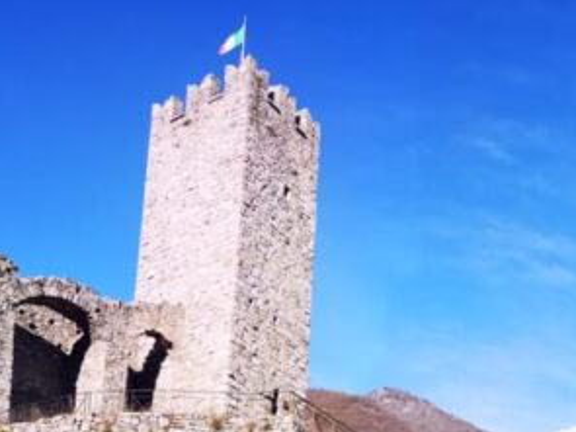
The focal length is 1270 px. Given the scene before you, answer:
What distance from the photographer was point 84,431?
28614 millimetres

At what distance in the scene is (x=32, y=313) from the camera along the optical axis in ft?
118

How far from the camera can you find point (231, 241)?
118 feet

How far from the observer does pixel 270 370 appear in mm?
36667

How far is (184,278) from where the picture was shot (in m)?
36.8

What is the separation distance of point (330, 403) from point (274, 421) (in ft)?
150

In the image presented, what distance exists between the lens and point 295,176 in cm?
3910

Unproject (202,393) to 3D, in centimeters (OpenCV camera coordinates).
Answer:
(-240, 495, 3515)

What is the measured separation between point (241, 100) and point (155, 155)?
338cm

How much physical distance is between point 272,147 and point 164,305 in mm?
5770

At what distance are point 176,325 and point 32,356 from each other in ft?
14.0

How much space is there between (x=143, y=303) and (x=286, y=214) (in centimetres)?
514

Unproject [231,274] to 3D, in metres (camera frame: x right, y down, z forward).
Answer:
(-1.61, 1.65, 35.74)

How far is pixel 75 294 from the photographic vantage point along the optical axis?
3479cm

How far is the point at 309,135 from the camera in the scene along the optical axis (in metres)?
40.3

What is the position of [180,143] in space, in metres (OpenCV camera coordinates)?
(-3.26, -2.16, 38.35)

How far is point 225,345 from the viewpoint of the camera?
35173 millimetres

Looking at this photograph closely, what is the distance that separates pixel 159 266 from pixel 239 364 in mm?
4205
